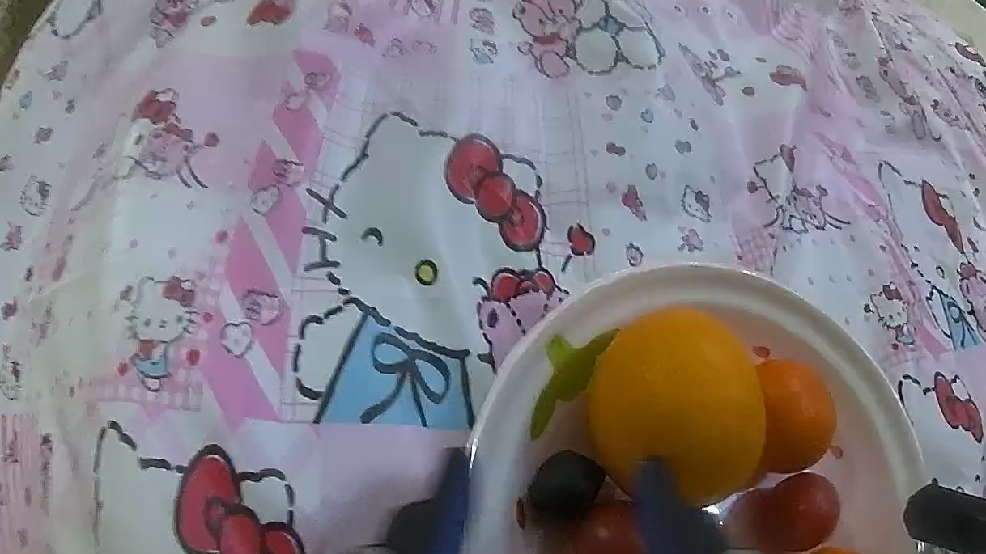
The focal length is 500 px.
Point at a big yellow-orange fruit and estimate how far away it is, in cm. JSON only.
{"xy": [673, 392], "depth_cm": 13.0}
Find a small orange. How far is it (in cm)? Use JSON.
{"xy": [795, 395], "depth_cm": 16.6}
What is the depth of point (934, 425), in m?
0.198
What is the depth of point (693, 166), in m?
0.225
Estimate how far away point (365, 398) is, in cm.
14.6
